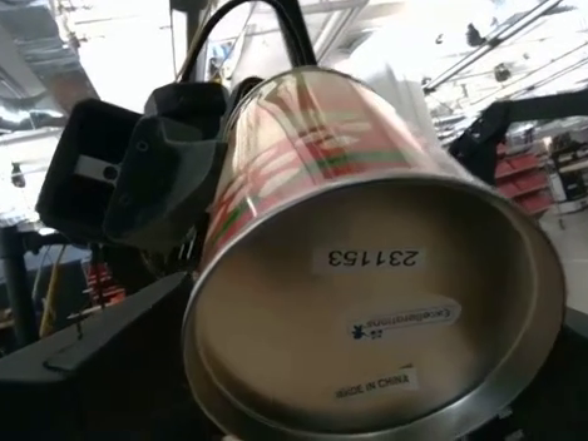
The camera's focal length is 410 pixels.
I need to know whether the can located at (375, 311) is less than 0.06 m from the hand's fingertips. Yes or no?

yes

